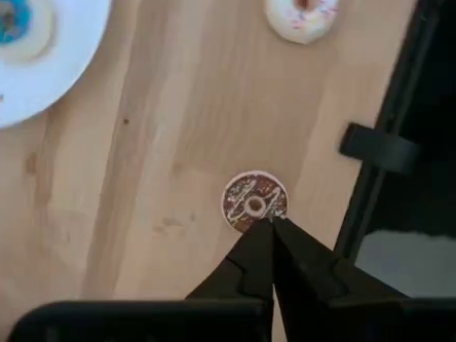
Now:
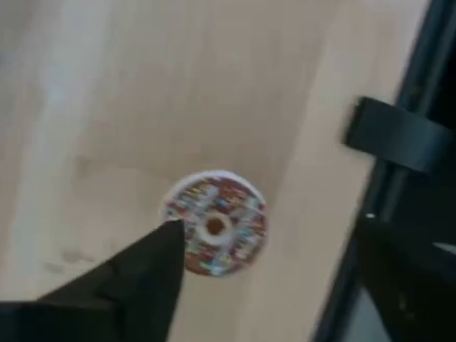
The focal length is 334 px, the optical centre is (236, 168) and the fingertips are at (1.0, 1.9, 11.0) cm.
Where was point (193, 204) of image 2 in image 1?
[242, 190]
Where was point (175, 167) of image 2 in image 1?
[231, 169]
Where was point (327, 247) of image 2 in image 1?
[330, 221]
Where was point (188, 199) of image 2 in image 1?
[239, 188]
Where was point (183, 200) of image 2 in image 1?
[236, 188]
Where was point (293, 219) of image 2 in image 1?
[306, 201]
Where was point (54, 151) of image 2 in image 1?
[162, 160]
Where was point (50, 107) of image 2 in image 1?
[159, 134]
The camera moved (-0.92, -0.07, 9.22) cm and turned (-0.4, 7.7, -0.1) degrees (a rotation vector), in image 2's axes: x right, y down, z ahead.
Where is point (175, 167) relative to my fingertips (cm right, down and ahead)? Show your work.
Match in image 1: (231, 169)
Lens distortion: small, but the shift is too small to rely on once the turn is undone
Depth ≈ 15.0 cm
Right of the camera = (x - centre x) × depth / focal length = (175 - 236) × 15.0 / 334 = -2.7 cm
Down from the camera = (y - centre y) × depth / focal length = (167 - 168) × 15.0 / 334 = 0.0 cm
Offset = (right, down, depth) - fingertips = (-2.7, 0.0, 15.0) - (1.0, 1.9, 11.0) = (-3.7, -1.9, 4.0) cm
Between the fingers? no
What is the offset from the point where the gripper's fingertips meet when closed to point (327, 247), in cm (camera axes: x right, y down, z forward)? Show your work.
Match in image 1: (330, 221)
Lens distortion: small
Without the rotation = (330, 221) rotated by (0.4, -7.7, 0.1) degrees = (283, 217)
Disparity in x = 283 - 327 = -44 px
Pixels from centre = 283 - 236 = 47 px
Depth = (focal length × move right - pixels from centre × move ahead) / disparity = (334 × (-0.92) - 47 × 9.22) / (-44) = (-307.28 - 433.34) / (-44) = -740.62 / (-44) = 16.8 cm
Right of the camera = (x - centre x) × depth / focal length = (327 - 236) × 16.8 / 334 = 4.6 cm
Down from the camera = (y - centre y) × depth / focal length = (247 - 168) × 16.8 / 334 = 4.0 cm
Offset = (right, down, depth) - fingertips = (4.6, 4.0, 16.8) - (1.0, 1.9, 11.0) = (3.6, 2.1, 5.8) cm
Between the fingers? no
